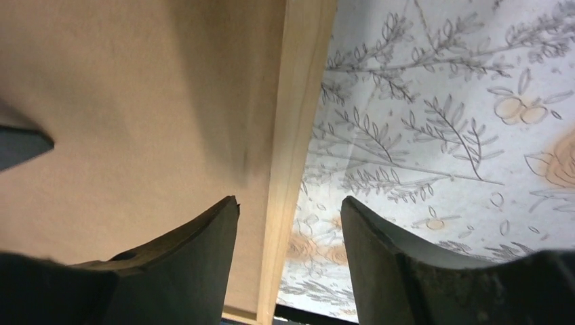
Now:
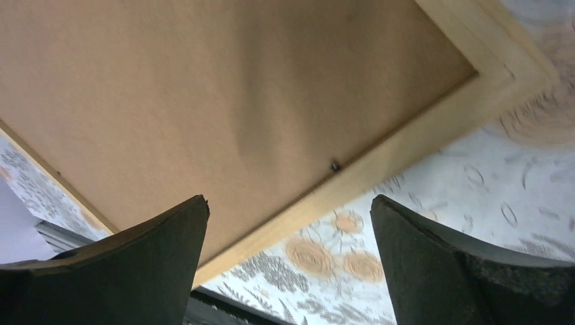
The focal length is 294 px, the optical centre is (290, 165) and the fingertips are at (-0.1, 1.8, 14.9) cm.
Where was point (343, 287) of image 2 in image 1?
[316, 269]
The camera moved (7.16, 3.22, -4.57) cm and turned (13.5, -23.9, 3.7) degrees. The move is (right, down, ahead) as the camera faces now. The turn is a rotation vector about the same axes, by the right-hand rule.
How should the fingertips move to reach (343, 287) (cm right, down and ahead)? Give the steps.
Match in image 1: (316, 269)
Lens distortion: small
Corrected for the turn = (316, 269) rotated by (-13.5, 23.9, -3.7) degrees = (479, 374)
Disparity in x = 479 - 343 = 136 px
Pixels from centre = 479 - 290 = 189 px
Depth = (focal length × move right - pixels from centre × move ahead) / disparity = (294 × 7.16 - 189 × (-4.57)) / 136 = (2105.04 - (-863.73)) / 136 = 2968.77 / 136 = 21.8 cm
Right of the camera = (x - centre x) × depth / focal length = (343 - 290) × 21.8 / 294 = 3.9 cm
Down from the camera = (y - centre y) × depth / focal length = (287 - 165) × 21.8 / 294 = 9.0 cm
From the fingertips = (right, down, depth) - fingertips = (3.9, 9.0, 21.8) - (-0.1, 1.8, 14.9) = (4.0, 7.2, 6.9) cm
Between the fingers? no
